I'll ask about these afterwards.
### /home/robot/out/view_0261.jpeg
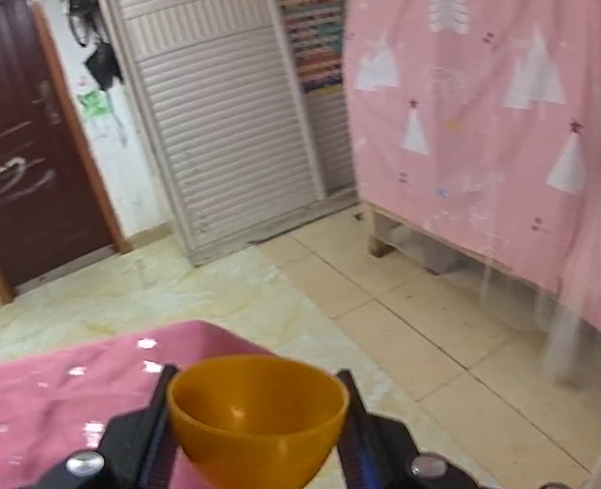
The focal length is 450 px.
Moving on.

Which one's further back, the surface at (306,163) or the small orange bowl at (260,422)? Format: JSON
{"estimate": "surface at (306,163)"}
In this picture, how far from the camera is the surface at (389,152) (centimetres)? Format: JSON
{"estimate_cm": 149}
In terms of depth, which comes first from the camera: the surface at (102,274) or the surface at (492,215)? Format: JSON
{"estimate": "surface at (492,215)"}
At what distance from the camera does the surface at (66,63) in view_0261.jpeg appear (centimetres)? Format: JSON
{"estimate_cm": 204}
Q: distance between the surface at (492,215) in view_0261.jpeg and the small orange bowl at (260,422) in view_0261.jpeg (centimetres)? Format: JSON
{"estimate_cm": 119}
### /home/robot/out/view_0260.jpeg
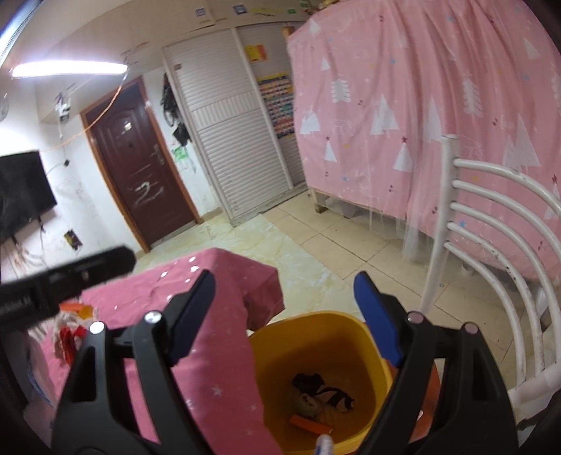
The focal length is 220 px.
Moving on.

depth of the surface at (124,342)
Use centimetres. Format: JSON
{"estimate_cm": 5}
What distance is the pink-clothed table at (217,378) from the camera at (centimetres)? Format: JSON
{"estimate_cm": 16}
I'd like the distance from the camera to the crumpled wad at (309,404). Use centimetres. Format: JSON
{"estimate_cm": 32}
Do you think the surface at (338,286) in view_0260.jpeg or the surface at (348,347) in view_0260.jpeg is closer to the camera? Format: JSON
{"estimate": "surface at (348,347) in view_0260.jpeg"}
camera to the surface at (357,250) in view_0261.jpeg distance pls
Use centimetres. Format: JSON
{"estimate_cm": 192}
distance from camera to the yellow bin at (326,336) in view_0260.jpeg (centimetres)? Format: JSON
{"estimate_cm": 33}
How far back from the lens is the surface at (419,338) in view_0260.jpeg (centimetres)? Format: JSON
{"estimate_cm": 6}
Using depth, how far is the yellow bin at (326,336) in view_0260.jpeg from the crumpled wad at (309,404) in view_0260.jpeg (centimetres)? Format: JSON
{"estimate_cm": 18}
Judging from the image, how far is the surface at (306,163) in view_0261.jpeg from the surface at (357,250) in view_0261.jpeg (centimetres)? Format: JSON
{"estimate_cm": 56}
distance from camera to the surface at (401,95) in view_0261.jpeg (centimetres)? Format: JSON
{"estimate_cm": 136}
